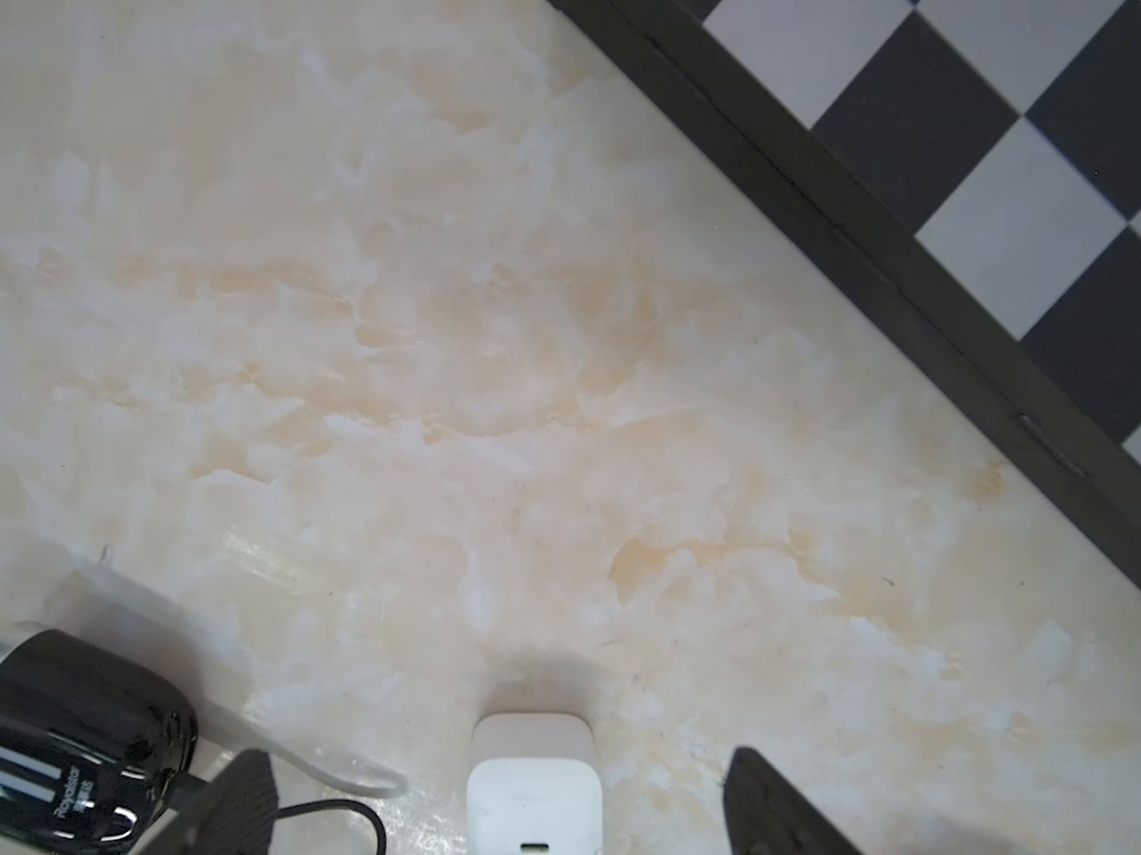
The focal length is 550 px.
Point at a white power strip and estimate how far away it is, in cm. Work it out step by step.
Location: (532, 795)
Edges: (467, 843), (601, 843)
Apparent span = 601 - 467 = 134 px
Real span ≈ 3.9 cm
Depth = focal length · real span / apparent span = 550 · 3.9 / 134 = 16.0 cm
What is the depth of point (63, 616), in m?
0.187
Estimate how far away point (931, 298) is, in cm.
14.4
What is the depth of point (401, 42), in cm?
17.2
